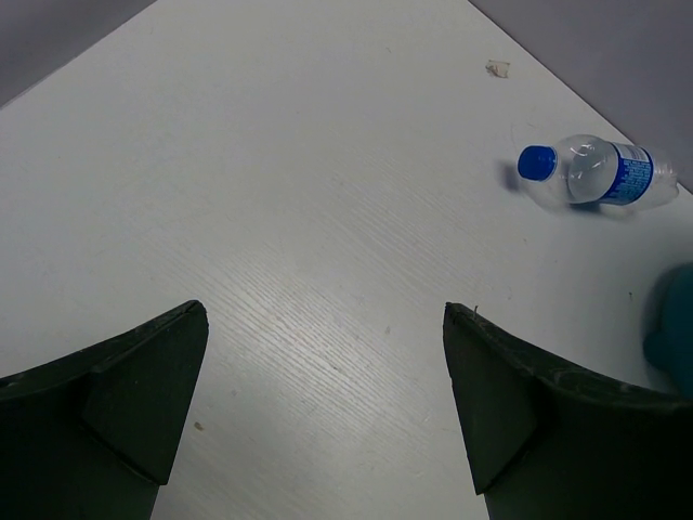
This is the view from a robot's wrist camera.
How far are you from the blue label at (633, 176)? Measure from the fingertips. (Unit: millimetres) 364 mm.
